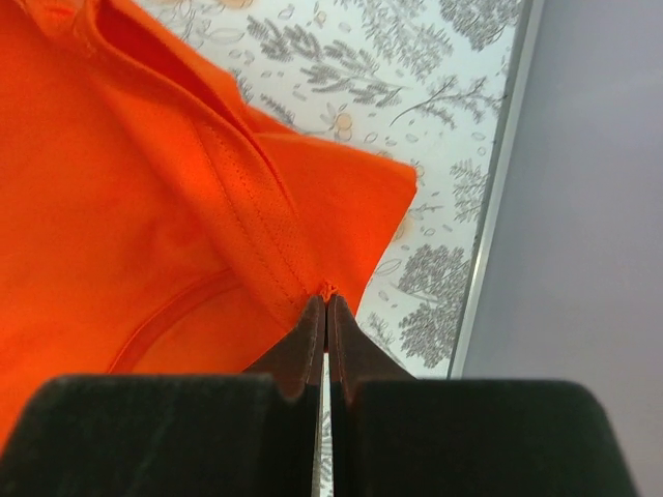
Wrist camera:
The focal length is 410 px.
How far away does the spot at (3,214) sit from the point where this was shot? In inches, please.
Somewhere near 7.3in.
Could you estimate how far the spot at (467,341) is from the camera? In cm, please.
Roughly 32.1cm from the viewpoint.
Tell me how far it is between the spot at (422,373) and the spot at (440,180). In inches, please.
Somewhere around 5.6in.
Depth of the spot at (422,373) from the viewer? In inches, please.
Its depth is about 11.8in.
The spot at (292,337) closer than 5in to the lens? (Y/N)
Y.
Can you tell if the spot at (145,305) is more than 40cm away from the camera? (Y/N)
N.
